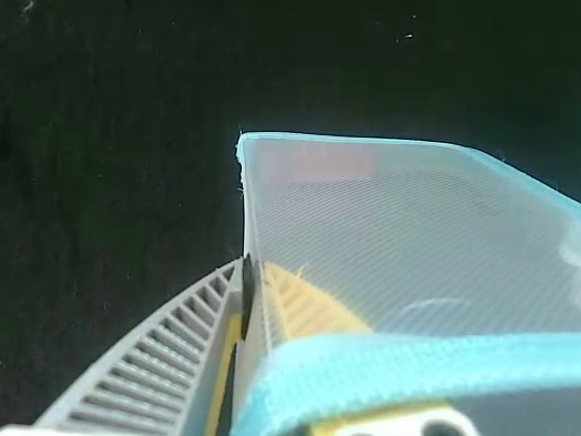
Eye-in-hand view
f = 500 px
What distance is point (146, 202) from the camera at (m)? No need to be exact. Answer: 0.35 m
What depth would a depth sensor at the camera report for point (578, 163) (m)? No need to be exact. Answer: 0.30 m
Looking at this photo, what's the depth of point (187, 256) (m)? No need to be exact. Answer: 0.35 m
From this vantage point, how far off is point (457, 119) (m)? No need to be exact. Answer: 0.32 m
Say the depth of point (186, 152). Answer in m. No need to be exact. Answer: 0.35 m
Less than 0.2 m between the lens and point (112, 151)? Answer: No
